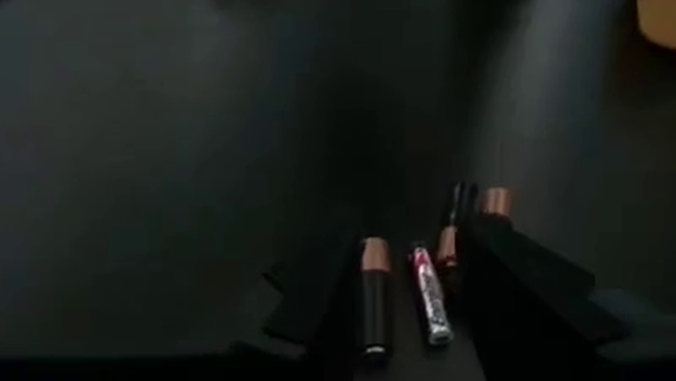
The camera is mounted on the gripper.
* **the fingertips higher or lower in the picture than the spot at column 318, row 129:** lower
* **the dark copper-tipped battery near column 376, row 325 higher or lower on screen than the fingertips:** lower
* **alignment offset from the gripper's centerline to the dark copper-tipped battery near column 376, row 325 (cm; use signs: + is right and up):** [-0.2, -8.4]
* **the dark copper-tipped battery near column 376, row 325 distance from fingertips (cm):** 11.3
